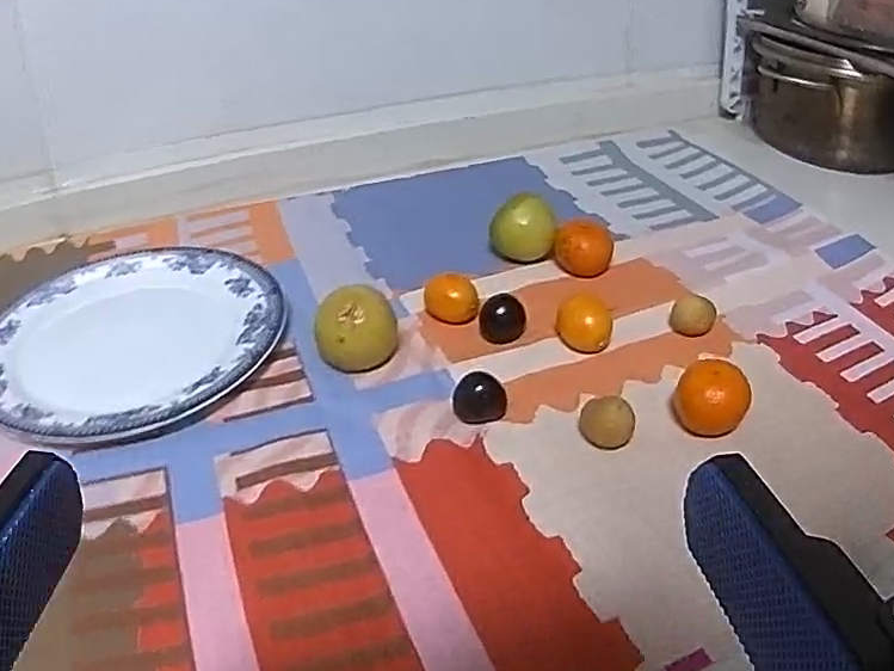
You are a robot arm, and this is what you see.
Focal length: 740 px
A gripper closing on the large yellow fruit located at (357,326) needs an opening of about 2 inches.
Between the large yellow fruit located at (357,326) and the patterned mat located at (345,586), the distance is 6 inches.
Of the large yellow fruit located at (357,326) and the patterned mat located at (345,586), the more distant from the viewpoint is the large yellow fruit.
